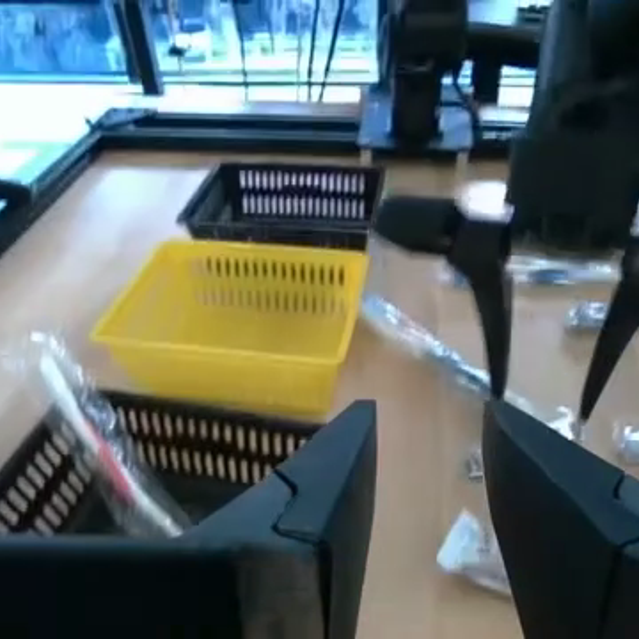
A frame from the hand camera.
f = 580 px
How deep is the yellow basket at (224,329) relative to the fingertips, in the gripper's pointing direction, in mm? ~300 mm.
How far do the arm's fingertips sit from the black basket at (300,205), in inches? ~17.5 in.
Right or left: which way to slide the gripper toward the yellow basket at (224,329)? Left.
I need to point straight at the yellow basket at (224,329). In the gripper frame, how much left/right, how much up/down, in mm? 122 mm left, 92 mm down.
